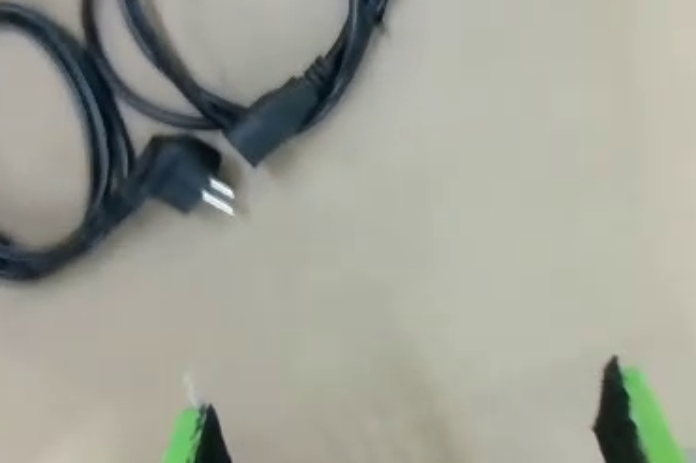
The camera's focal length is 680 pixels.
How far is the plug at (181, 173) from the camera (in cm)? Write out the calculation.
Physical size ~ 4.0 cm
Endpoints: (136, 172), (216, 175)
Size in the image = sqrt((216 - 136)**2 + (175 - 172)**2) = 80 px
Depth = focal length * physical size / size in the image = 680 * 4.0 / 80 = 34.0 cm
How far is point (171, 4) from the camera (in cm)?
33.2
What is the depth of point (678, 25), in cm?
29.1
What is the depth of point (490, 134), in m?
0.32
